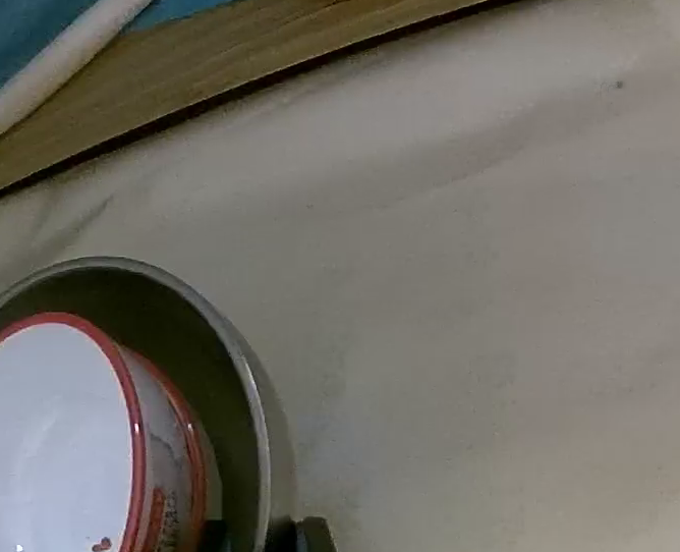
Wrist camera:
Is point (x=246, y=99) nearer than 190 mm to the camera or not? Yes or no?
no
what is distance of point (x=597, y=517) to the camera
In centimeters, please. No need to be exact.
21 cm
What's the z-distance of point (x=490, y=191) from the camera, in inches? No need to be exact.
12 in
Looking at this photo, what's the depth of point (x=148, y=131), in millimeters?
388 mm
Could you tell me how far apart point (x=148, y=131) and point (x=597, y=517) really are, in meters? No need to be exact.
0.30 m
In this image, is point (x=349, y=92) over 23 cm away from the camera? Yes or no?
yes
